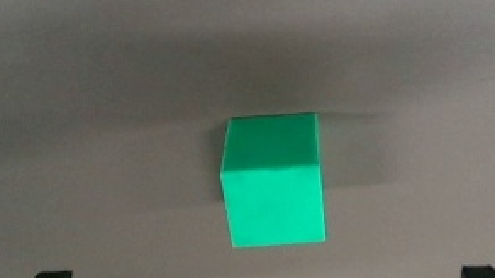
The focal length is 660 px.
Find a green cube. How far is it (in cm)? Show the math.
Position in the image: (272, 175)
Edges: (267, 115), (276, 244)
Span in pixels = √((276 - 267)² + (244 - 115)²) = 129 px
True span ≈ 4.9 cm
Distance = focal length · true span / span in pixels = 660 · 4.9 / 129 = 25.1 cm
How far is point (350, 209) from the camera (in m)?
0.286
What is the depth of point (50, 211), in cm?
28.4
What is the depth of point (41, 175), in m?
0.275
